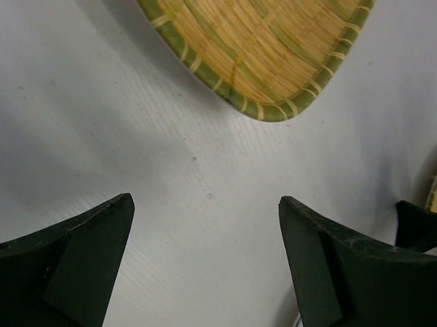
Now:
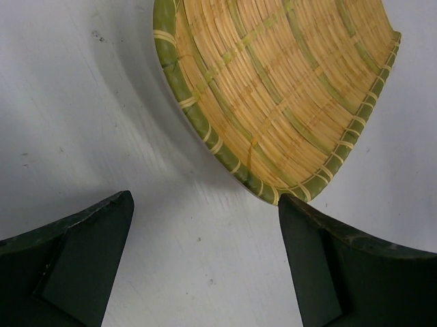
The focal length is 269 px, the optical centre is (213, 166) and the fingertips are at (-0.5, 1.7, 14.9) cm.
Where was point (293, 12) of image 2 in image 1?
out of view
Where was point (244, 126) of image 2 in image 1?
[227, 44]
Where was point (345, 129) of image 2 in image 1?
[336, 38]
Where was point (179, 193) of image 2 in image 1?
[170, 116]
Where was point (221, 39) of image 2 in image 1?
out of view
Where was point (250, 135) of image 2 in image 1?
[235, 53]
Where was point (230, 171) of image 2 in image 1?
[211, 88]
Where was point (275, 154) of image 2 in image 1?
[261, 71]
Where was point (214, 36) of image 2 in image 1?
out of view
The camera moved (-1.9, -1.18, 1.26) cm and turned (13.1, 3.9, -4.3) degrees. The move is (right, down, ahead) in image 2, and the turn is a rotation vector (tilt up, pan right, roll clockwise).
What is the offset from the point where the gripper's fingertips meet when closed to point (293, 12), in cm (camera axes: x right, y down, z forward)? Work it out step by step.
Same point in image 1: out of view, so can't triangulate
Depth ≈ 19.0 cm
Right of the camera = (x − centre x) × depth / focal length = (293 − 213) × 19.0 / 269 = 5.7 cm
Down from the camera = (y − centre y) × depth / focal length = (12 − 166) × 19.0 / 269 = -10.9 cm
From the fingertips = (right, down, depth) − fingertips = (5.7, -10.9, 19.0) − (-0.5, 1.7, 14.9) = (6.2, -12.6, 4.1) cm
Would the fingertips close on that exact spot? no
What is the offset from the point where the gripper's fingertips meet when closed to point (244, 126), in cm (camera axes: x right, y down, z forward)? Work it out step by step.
Same point in image 1: (227, 44)
Lens distortion: small
Without the rotation = (227, 44) rotated by (-13.1, -3.9, 4.3) degrees = (215, 113)
Shift in x = 215 − 244 = -29 px
Pixels from centre = 215 − 213 = 2 px
Depth = (focal length × move right − pixels from centre × move ahead) / shift = (269 × (-1.9) − 2 × 1.26) / (-29) = (-511.1 − 2.52) / (-29) = -513.62 / (-29) = 17.7 cm
Right of the camera = (x − centre x) × depth / focal length = (244 − 213) × 17.7 / 269 = 2.0 cm
Down from the camera = (y − centre y) × depth / focal length = (126 − 166) × 17.7 / 269 = -2.6 cm
From the fingertips = (right, down, depth) − fingertips = (2.0, -2.6, 17.7) − (-0.5, 1.7, 14.9) = (2.5, -4.3, 2.8) cm
Would the fingertips close on that exact spot? no
